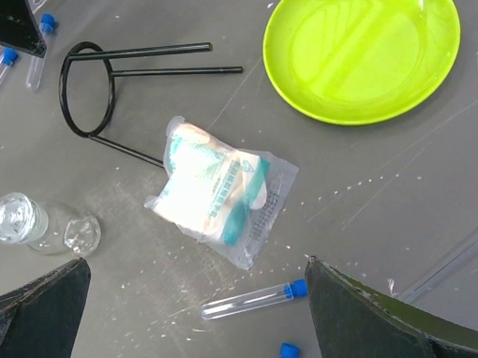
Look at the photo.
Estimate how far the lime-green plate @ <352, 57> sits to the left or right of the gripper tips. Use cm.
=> 13.0 centimetres to the right.
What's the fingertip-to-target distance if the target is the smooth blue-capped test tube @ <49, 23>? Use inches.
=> 15.0 inches.
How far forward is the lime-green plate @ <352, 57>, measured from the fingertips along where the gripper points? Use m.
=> 0.225 metres.
